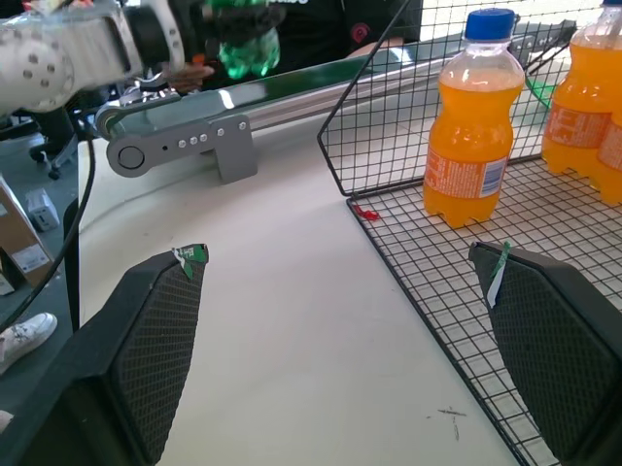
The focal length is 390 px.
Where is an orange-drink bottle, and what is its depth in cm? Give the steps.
Position in the image: (480, 83)
Endpoints: (441, 112), (510, 123)
Span in pixels = √((510 − 441)² + (123 − 112)²) = 70 px
Real span ≈ 4.9 cm
Depth = focal length × real span ÷ span in pixels = 390 × 4.9 ÷ 70 = 27.3 cm
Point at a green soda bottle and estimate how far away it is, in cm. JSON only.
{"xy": [258, 55], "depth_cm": 36.7}
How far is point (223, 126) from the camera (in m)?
0.384
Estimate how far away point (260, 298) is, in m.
0.278
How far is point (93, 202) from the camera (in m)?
0.415
